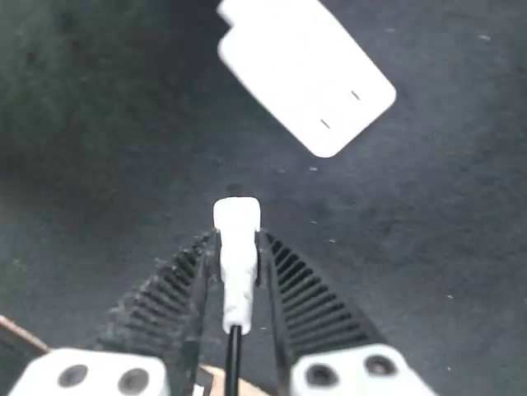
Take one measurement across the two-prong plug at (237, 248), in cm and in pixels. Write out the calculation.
Real span ≈ 4.2 cm
Endpoints: (237, 197), (237, 324)
Span in pixels = 324 − 197 = 127 px
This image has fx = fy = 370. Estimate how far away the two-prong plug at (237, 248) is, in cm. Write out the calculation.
Depth = focal length × real span ÷ span in pixels = 370 × 4.2 ÷ 127 = 12.2 cm
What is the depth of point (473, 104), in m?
0.132
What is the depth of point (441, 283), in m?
0.162
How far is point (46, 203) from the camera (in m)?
0.153
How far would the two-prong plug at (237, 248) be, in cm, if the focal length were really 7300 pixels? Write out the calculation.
Depth = focal length × real span ÷ span in pixels = 7300 × 4.2 ÷ 127 = 241.4 cm
